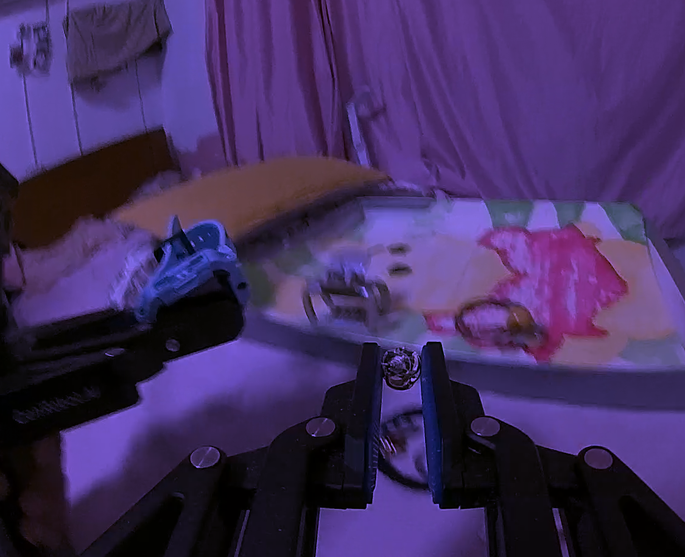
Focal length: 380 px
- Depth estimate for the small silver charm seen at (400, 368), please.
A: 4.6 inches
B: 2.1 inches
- A: 4.6 inches
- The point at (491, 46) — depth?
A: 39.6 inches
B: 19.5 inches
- A: 39.6 inches
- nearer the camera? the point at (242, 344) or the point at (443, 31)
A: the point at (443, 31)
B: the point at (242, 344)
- B: the point at (242, 344)
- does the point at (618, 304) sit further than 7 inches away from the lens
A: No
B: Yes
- B: Yes
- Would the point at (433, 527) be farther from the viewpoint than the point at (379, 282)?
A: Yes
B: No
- B: No
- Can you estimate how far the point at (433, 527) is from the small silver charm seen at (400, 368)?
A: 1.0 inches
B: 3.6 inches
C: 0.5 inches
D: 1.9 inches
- B: 3.6 inches
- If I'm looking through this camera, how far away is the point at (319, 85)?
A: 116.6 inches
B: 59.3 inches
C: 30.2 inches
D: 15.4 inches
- B: 59.3 inches
